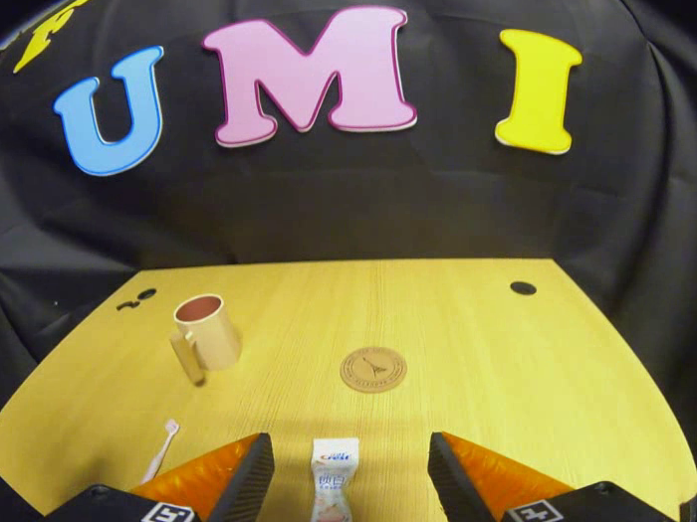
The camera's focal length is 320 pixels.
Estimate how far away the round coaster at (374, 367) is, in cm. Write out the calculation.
Real size ≈ 8.6 cm
Opposite edges: (341, 369), (405, 369)
Size in the image = 405 - 341 = 64 px
Distance from the camera = focal length * real size / size in the image = 320 * 8.6 / 64 = 43.0 cm
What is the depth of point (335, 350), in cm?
45.8
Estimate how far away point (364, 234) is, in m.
0.656
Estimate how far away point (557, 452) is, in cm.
25.9
